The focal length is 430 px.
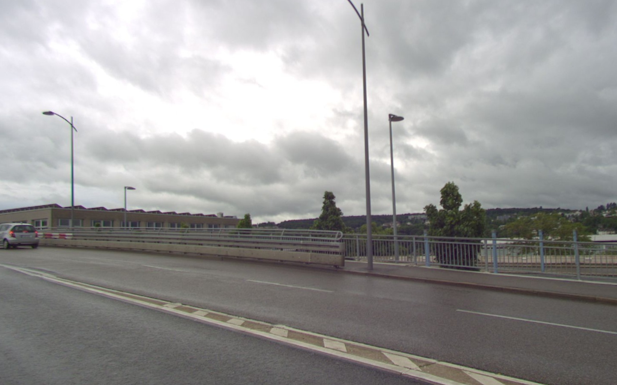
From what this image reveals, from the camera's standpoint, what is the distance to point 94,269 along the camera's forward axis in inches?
574

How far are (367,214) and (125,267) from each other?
870 centimetres

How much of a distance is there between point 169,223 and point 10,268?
67.6m

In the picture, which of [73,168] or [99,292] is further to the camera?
[73,168]

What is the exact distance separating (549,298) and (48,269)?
49.3 feet

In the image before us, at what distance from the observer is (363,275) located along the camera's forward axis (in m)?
12.8

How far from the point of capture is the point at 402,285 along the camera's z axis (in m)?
10.8

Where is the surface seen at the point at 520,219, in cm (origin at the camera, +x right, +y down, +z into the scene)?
(3141, 380, 6137)

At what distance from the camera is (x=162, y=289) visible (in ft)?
33.1

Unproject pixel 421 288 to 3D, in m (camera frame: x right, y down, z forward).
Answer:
(2.77, 2.28, 10.18)

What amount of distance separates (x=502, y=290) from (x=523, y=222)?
57495 mm

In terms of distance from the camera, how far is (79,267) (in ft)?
49.6

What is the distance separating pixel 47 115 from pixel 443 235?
27.3 m

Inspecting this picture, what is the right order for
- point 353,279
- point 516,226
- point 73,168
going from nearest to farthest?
point 353,279 → point 73,168 → point 516,226

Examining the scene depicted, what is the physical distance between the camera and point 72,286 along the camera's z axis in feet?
33.8

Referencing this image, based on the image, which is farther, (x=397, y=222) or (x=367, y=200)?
(x=397, y=222)

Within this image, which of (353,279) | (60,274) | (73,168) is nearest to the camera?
(353,279)

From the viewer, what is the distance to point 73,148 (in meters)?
30.5

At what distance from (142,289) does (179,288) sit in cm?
84

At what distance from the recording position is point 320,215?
60.4 ft

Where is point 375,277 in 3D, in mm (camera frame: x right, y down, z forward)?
(2004, 2451, 12444)

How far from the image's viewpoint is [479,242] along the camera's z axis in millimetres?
14323

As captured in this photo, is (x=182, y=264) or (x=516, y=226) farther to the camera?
(x=516, y=226)
